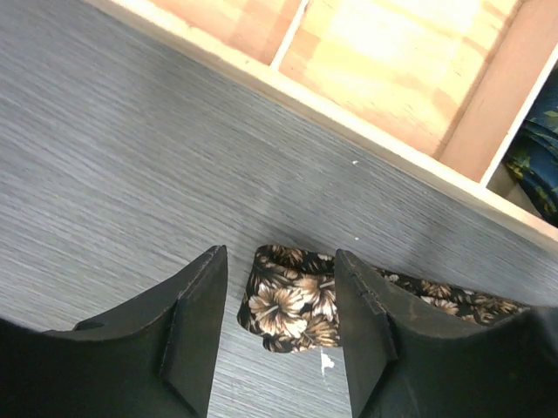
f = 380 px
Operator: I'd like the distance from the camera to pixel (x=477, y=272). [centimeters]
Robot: 23.6 cm
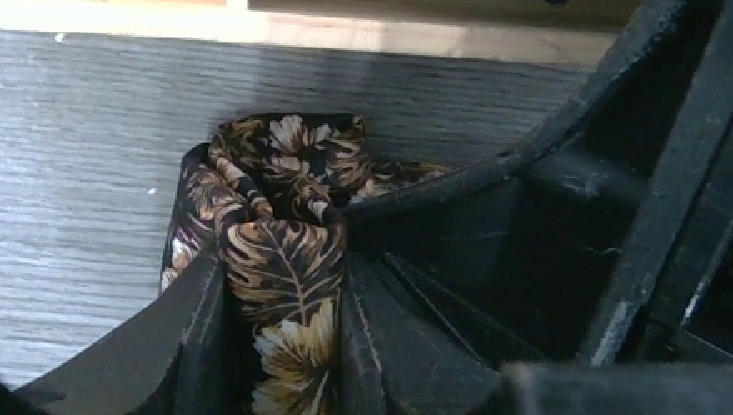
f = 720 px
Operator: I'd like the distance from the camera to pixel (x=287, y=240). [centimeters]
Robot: 12.7 cm
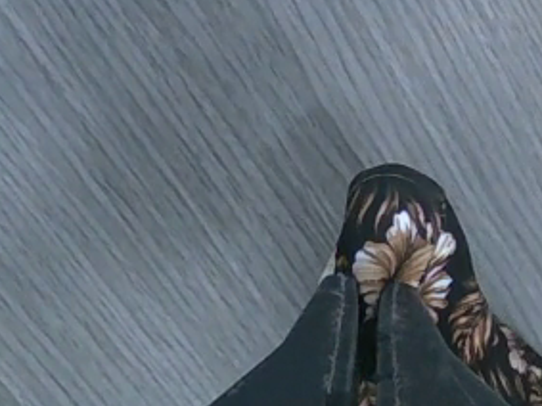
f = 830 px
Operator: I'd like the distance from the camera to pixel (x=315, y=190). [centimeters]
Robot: 20.9 cm
